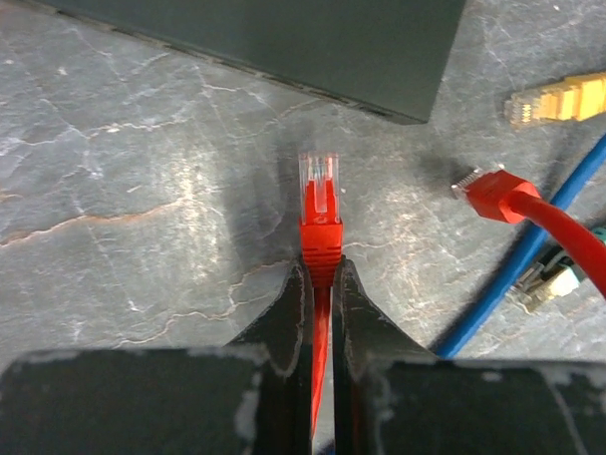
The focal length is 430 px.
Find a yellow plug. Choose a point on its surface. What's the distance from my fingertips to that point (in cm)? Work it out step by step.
Where the fingertips would meet: pixel (326, 270), depth ~ 14.9 cm
Yellow plug: pixel (560, 96), depth ~ 14.2 cm
Forward = object depth - fingertip depth = 14.2 - 14.9 = -0.7 cm
Right of the fingertips ~ 7.8 cm
Down from the fingertips ~ -5.8 cm
Total distance = sqrt(forward**2 + right**2 + down**2) = sqrt((-0.7)**2 + 7.8**2 + (-5.8)**2) = 9.7 cm
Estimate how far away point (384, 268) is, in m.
0.157
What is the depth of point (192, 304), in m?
0.150
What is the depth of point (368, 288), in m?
0.157
